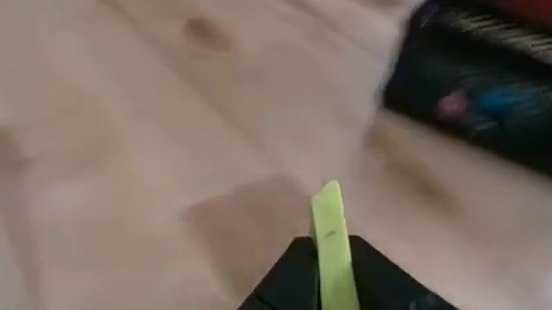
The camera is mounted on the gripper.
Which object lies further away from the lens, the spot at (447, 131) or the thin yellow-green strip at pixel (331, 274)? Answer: the spot at (447, 131)
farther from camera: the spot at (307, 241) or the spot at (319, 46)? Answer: the spot at (319, 46)
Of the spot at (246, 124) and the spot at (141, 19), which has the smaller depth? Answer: the spot at (246, 124)
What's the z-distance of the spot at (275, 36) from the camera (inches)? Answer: 9.1 inches
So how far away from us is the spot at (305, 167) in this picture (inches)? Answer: 6.0 inches
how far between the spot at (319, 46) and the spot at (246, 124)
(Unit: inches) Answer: 3.3 inches
